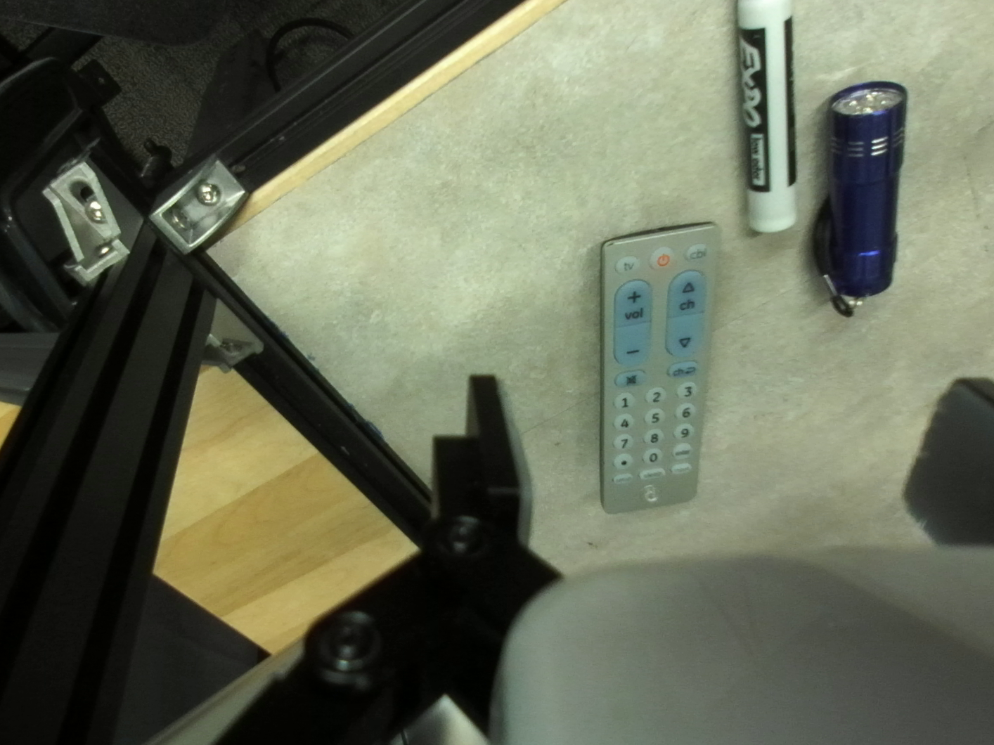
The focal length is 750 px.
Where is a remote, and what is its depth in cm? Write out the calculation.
Location: (655, 367)
Opposite edges: (601, 368), (707, 368)
Size in pixels = 707 - 601 = 106 px
Physical size ~ 4.8 cm
Depth = focal length * physical size / size in pixels = 750 * 4.8 / 106 = 34.0 cm
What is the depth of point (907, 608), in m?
0.075
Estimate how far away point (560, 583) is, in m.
0.081
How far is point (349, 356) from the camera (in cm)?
34.4
